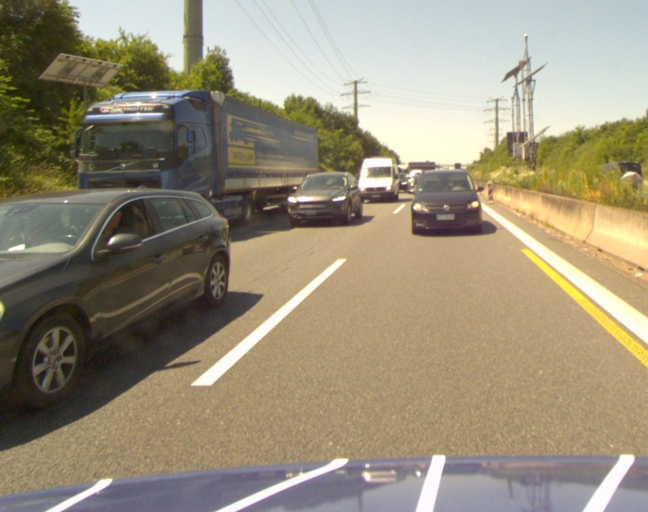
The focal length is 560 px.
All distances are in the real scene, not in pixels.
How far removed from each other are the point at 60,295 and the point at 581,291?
585 cm

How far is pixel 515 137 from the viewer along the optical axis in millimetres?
27502

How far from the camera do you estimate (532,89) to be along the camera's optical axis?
2254 cm

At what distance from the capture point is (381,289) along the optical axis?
8.15m

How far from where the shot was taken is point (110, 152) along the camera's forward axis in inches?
613

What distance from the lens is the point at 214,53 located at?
65668mm

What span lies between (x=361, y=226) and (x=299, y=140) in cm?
913

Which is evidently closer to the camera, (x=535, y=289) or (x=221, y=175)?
(x=535, y=289)

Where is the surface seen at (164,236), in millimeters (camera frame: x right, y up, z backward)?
(-1727, 262, -6949)

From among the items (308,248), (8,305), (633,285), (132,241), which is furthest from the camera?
(308,248)

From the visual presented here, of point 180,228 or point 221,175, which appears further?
point 221,175

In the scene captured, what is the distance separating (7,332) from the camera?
408 cm

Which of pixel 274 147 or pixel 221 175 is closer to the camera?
pixel 221 175

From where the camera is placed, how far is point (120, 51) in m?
39.2

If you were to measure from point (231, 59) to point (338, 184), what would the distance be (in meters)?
54.0

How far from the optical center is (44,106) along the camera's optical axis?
3057cm

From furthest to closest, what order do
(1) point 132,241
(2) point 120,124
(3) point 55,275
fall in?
1. (2) point 120,124
2. (1) point 132,241
3. (3) point 55,275

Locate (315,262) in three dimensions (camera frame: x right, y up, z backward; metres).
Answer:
(-0.05, -0.09, -10.93)

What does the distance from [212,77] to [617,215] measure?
5269cm

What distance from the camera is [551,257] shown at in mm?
9796

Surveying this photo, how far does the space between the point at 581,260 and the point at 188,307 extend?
21.6 ft

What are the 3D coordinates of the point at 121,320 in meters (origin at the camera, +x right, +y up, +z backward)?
(-1.59, -0.50, -5.22)

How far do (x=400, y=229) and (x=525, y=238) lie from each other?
14.3ft
